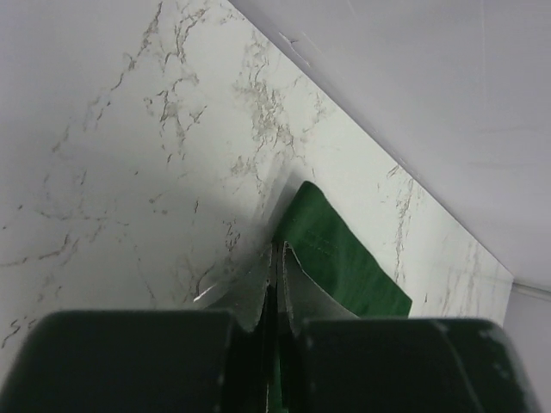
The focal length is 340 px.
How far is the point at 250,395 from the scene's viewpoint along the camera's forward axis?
2.45 inches

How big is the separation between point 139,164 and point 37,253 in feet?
0.127

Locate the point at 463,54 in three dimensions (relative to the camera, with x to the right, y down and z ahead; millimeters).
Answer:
(67, -56, 122)

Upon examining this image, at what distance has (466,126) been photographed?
17.1 cm

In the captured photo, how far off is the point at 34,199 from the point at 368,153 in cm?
17.5

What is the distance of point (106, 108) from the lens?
102 millimetres

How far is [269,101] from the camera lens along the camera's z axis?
0.148m

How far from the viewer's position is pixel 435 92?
150 mm

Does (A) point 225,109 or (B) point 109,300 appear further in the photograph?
(A) point 225,109

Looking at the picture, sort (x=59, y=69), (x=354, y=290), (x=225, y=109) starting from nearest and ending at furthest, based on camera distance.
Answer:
(x=59, y=69) → (x=225, y=109) → (x=354, y=290)

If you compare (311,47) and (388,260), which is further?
(388,260)

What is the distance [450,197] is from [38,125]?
303mm

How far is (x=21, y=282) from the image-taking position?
9.3cm

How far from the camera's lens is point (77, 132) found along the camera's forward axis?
9.7 centimetres

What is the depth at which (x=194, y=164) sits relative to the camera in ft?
0.413

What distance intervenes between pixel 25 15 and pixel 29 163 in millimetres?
37

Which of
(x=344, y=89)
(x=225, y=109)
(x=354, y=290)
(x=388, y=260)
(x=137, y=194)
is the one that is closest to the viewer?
(x=137, y=194)

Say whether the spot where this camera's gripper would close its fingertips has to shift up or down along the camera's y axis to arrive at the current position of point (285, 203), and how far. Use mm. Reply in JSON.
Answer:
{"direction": "up", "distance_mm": 21}

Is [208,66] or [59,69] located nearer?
[59,69]

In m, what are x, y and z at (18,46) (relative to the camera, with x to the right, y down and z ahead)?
(-0.067, -0.041, 0.085)

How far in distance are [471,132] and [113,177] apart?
17.1cm

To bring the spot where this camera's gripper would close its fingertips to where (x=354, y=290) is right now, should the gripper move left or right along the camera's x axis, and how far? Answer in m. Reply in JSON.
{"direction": "right", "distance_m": 0.048}

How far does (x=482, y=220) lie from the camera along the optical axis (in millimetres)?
345

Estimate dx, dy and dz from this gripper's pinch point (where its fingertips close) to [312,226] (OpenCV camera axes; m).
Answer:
(0.018, -0.009, 0.024)

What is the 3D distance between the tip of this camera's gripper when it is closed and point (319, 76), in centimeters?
8.8

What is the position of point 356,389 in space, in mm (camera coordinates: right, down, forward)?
(7, 16, 29)

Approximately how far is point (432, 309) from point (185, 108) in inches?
13.13
